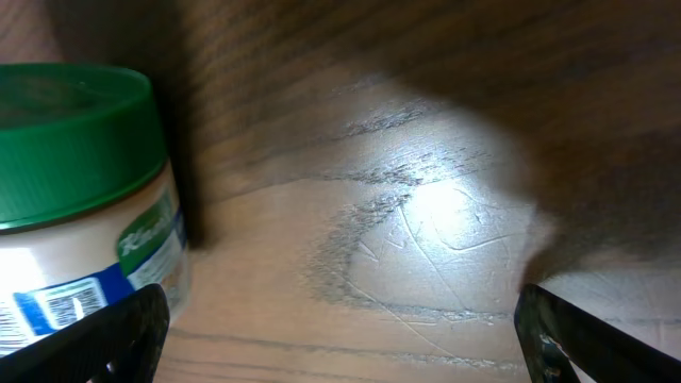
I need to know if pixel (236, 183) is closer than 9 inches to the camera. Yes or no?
yes
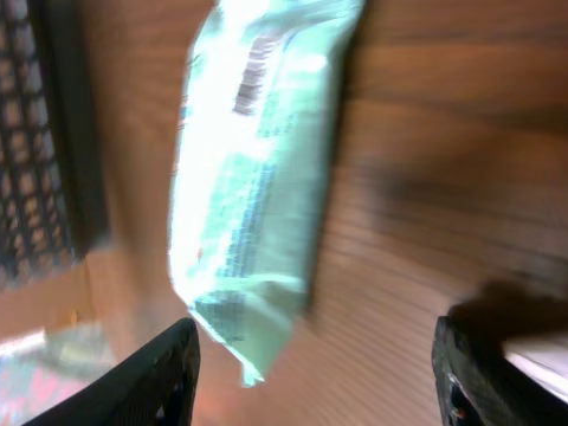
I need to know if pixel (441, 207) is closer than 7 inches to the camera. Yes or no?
yes
